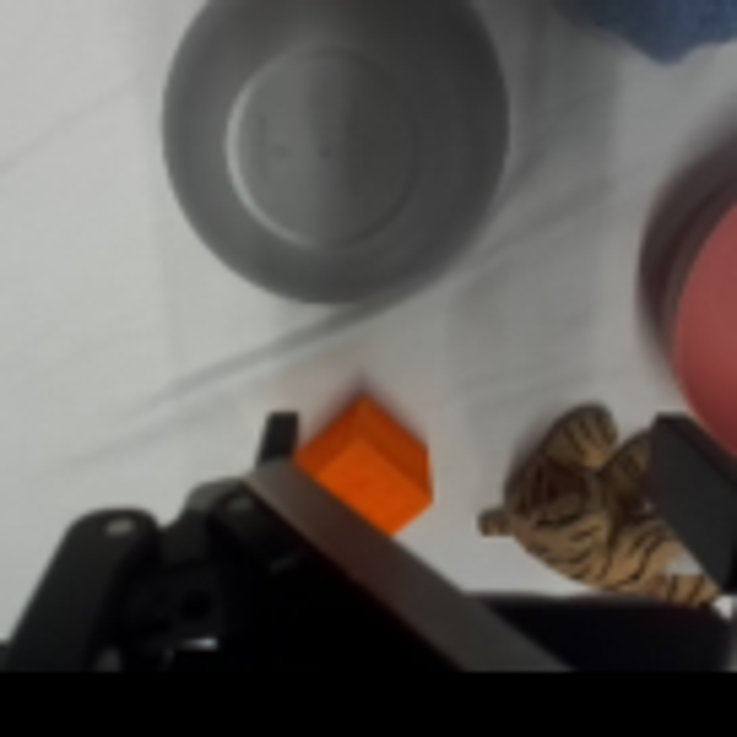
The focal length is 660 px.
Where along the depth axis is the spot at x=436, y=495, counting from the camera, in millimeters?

417mm, roughly.

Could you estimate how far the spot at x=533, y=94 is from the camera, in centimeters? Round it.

Close to 32cm.

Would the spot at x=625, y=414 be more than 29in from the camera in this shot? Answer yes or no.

no

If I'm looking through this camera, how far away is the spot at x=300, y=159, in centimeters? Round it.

The depth is 33cm.

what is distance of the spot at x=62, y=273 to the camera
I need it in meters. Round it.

Estimated at 0.36m.

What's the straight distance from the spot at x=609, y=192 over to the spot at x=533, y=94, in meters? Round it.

My estimate is 0.06m.

